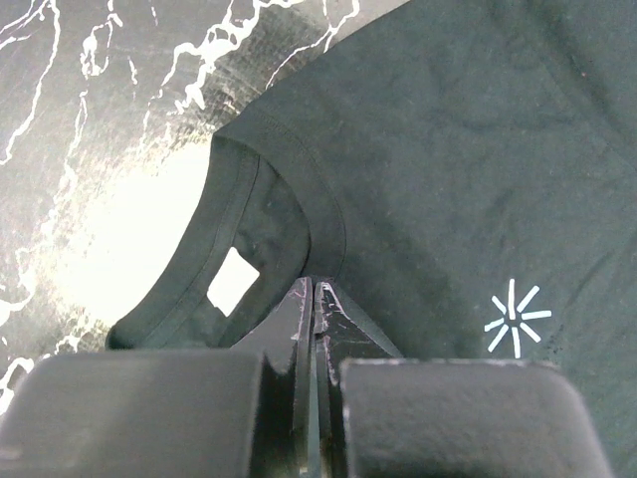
Work out how far the spot at (x=87, y=116) is from the camera's viewpoint. Round it. Reply in plain English. -> 21 cm, roughly.
Which is closer to the camera if you compare the spot at (x=383, y=232) and the spot at (x=180, y=19)? Reply in plain English. -> The spot at (x=180, y=19) is nearer the lens.
Tell me how far it is between the spot at (x=180, y=19) and the spot at (x=354, y=76). Round it. Reply in plain English. -> Around 10 cm.
